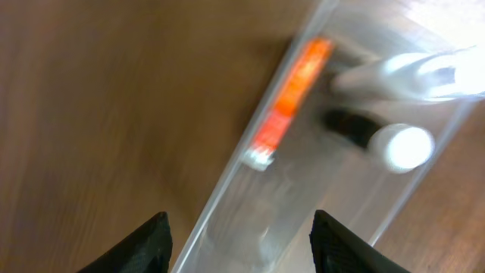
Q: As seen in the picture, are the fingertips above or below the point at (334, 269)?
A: above
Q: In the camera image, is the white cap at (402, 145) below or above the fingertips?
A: above
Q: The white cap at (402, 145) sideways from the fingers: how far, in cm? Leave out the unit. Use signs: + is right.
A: 11.3
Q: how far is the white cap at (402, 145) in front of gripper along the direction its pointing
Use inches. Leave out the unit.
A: 3.2
